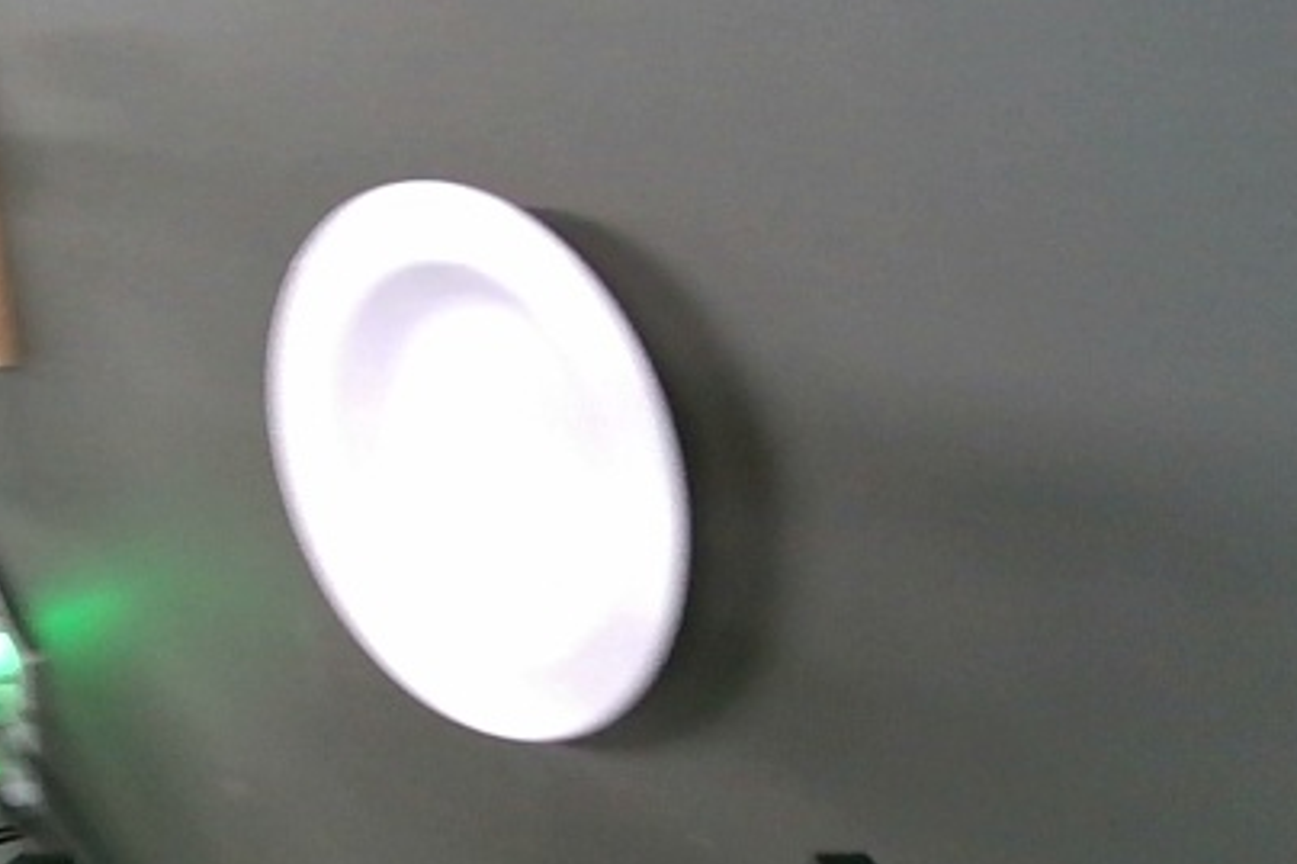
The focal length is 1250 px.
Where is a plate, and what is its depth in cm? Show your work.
Pixel: (476, 457)
Edges: (359, 198), (602, 726)
Apparent span = √((602 - 359)² + (726 - 198)²) = 581 px
Actual span ≈ 21.7 cm
Distance from the camera = focal length × actual span / apparent span = 1250 × 21.7 / 581 = 46.7 cm
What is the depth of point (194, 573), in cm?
71.3
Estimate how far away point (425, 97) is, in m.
0.483
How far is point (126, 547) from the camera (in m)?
0.765
